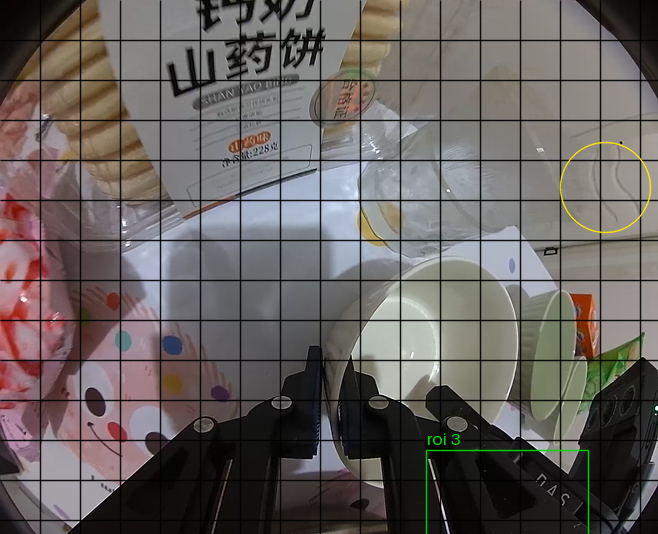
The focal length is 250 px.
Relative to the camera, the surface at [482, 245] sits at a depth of 0.184 metres.
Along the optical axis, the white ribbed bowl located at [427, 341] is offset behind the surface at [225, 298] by 0.032 metres.
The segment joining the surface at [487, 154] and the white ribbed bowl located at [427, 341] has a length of 0.120 metres.
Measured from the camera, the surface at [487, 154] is 0.072 metres away.
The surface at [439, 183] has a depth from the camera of 0.100 metres.
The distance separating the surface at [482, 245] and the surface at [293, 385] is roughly 0.185 metres.
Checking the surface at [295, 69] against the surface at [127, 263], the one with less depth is the surface at [295, 69].
